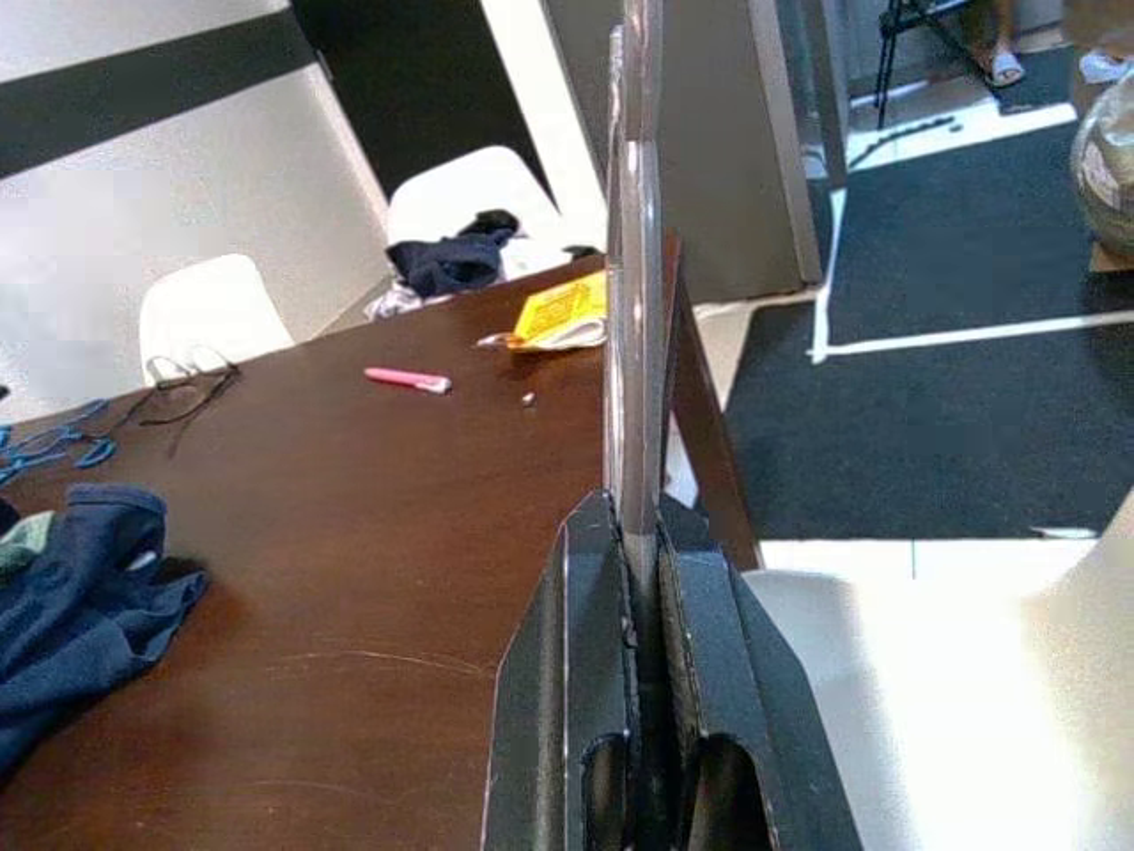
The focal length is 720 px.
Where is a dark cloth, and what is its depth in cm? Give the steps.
Location: (458, 265)
Opposite edges: (402, 279), (505, 242)
Size in the image = sqrt((505 - 402)^2 + (279 - 242)^2) = 109 px
True size ≈ 16.8 cm
Depth = focal length * true size / size in the image = 720 * 16.8 / 109 = 111.0 cm
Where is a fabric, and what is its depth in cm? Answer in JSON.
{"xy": [25, 539], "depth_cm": 47.5}
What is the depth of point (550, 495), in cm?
42.4
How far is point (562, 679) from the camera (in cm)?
6.9
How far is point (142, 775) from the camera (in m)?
0.35
